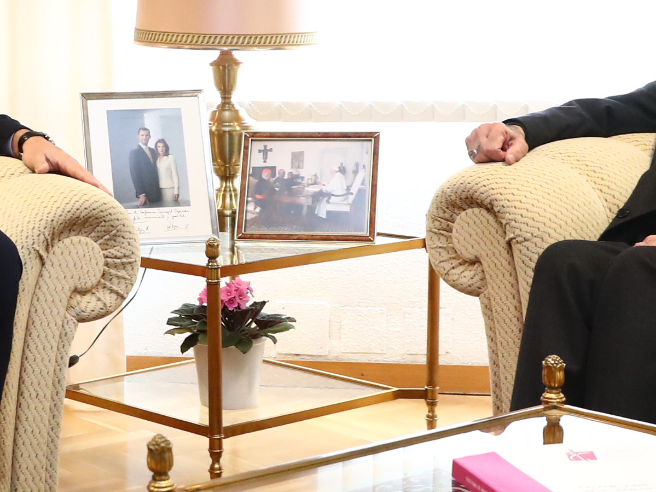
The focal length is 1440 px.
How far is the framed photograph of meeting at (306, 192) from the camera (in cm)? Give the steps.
Opposite edges: (239, 186), (376, 185)
Actual size: about 30.9 cm
Size in pixels = sqrt((376 - 239)^2 + (186 - 185)^2) = 137 px
Distance from the camera = focal length * actual size / size in pixels = 1440 * 30.9 / 137 = 324.8 cm
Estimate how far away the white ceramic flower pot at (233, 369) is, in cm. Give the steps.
Opposite edges: (192, 350), (263, 350)
Actual size: about 15.4 cm
Size in pixels = 263 - 192 = 71 px
Distance from the camera = focal length * actual size / size in pixels = 1440 * 15.4 / 71 = 312.3 cm
